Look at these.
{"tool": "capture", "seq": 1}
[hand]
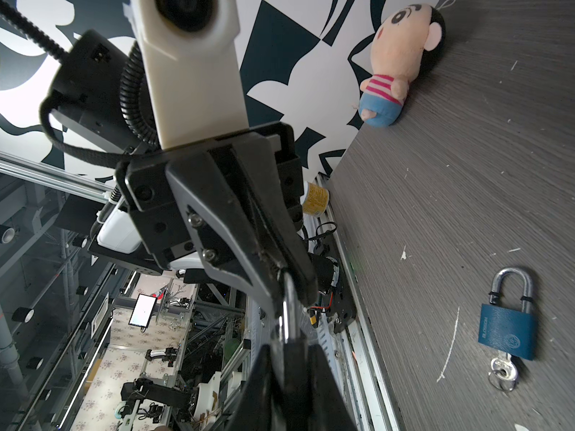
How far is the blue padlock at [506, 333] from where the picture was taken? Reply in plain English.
Somewhere near 0.205 m.
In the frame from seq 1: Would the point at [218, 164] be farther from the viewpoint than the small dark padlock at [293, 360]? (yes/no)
Yes.
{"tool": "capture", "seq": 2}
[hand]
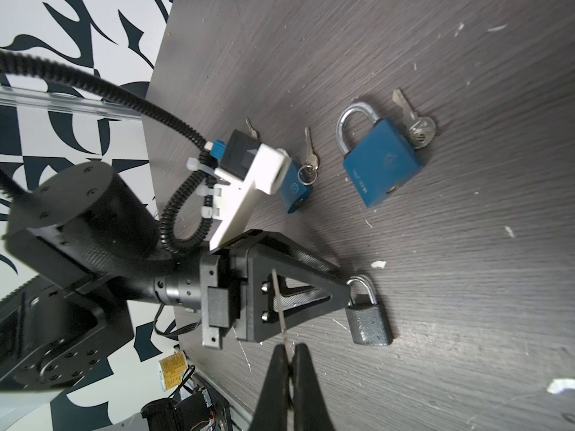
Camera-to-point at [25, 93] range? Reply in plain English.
Estimated at 0.658 m.
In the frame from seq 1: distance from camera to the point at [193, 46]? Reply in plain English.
Somewhere near 0.095 m.
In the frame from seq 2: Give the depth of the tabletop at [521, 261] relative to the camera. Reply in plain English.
It's 0.123 m away.
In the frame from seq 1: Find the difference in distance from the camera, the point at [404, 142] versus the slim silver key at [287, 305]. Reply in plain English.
Roughly 0.334 m farther from the camera.
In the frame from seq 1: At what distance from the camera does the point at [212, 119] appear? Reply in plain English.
0.126 m from the camera.
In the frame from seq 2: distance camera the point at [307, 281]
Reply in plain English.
The depth is 0.179 m.
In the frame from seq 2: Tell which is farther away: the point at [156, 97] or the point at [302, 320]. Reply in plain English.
It would be the point at [156, 97].
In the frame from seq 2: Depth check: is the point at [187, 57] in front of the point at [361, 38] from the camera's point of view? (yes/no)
No.
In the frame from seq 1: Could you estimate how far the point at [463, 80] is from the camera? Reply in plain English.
The camera is 0.337 m from the point at [463, 80].
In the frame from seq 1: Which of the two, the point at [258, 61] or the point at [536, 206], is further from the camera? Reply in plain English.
The point at [258, 61], by depth.
